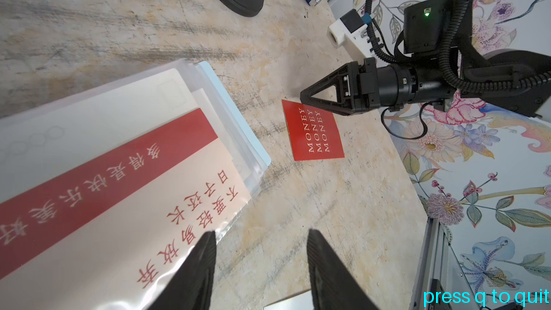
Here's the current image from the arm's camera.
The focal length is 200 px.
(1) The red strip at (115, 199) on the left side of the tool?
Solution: Yes.
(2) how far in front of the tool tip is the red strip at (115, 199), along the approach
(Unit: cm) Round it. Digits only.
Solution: 3
